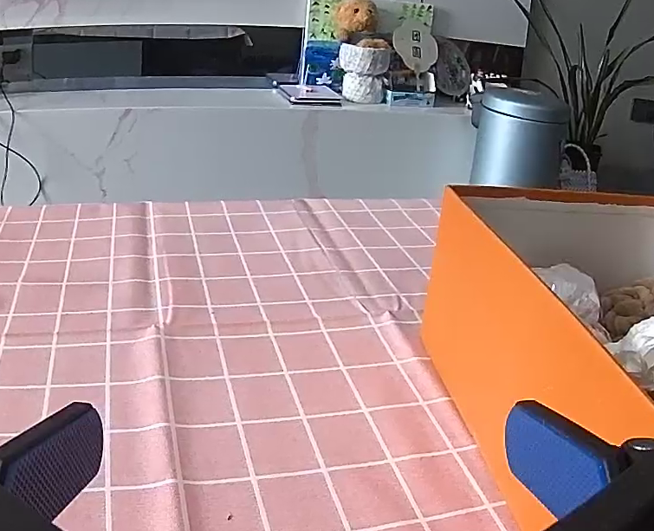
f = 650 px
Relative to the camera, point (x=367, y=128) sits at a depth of 166cm.
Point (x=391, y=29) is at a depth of 176cm.
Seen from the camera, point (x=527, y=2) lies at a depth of 186cm.
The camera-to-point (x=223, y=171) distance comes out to 161cm.
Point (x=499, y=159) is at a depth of 160cm.
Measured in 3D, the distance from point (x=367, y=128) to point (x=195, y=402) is 138cm.
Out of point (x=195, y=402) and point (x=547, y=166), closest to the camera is point (x=195, y=402).
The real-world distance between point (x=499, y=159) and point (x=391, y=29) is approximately 51cm.
